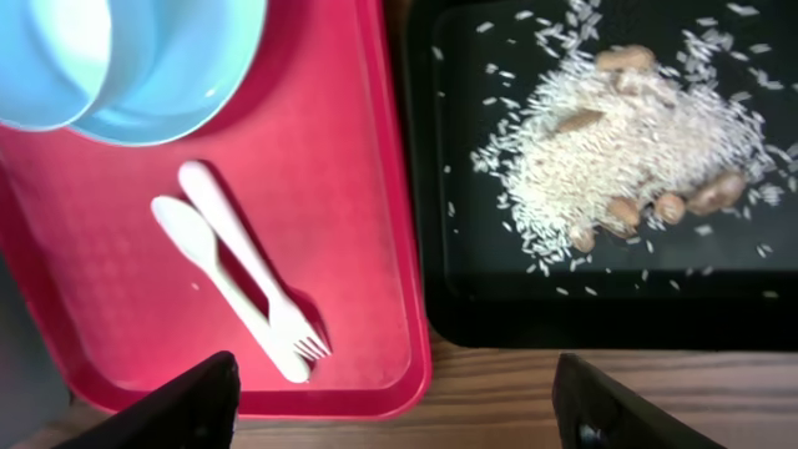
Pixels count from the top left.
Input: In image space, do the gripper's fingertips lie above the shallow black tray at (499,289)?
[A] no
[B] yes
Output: A
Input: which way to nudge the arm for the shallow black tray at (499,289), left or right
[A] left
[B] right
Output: B
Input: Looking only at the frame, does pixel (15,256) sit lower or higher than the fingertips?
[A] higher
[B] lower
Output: A
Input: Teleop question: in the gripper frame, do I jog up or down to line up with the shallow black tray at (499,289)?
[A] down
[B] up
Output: A
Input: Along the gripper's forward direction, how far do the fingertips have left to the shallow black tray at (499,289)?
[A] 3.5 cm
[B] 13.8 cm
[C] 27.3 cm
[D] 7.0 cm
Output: B
